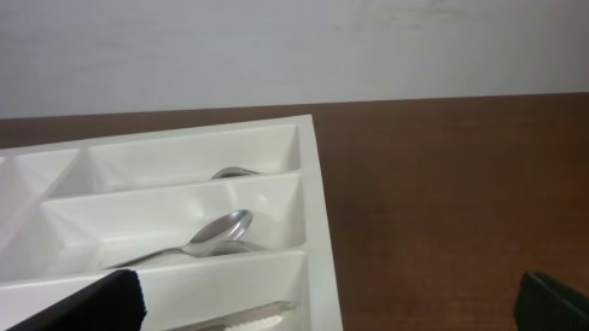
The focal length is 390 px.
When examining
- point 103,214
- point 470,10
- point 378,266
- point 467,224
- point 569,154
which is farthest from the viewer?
point 470,10

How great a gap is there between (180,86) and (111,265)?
35.1 centimetres

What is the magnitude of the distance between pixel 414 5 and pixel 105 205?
45.6 cm

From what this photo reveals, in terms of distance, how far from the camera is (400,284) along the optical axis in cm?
30.3

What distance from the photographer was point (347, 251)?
34.0 cm

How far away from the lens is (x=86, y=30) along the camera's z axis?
2.004ft

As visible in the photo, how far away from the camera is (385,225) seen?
0.361m

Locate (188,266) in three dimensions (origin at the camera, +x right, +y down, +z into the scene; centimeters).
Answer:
(-7.4, 7.1, 28.7)

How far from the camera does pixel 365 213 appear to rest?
1.247 feet

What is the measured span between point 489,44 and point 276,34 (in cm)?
31.1

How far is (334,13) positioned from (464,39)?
191mm

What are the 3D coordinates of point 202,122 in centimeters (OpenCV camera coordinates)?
(-13.9, -6.6, 60.4)

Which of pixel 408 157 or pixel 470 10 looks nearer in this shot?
pixel 408 157

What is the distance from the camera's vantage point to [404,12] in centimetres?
53.3

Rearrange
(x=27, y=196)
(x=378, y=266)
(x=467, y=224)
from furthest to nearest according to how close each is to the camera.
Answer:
(x=27, y=196), (x=467, y=224), (x=378, y=266)

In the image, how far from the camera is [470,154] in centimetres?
44.7

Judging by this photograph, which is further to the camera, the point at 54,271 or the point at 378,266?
the point at 54,271

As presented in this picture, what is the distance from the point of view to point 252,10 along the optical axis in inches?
22.08

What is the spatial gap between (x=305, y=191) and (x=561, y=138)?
1.120ft

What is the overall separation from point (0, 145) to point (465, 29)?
2.305 ft

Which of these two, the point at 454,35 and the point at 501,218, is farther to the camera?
the point at 454,35

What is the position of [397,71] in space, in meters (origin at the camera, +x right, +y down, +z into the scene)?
(0.157, -0.142, 0.579)

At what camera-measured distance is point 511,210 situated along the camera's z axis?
0.356 m
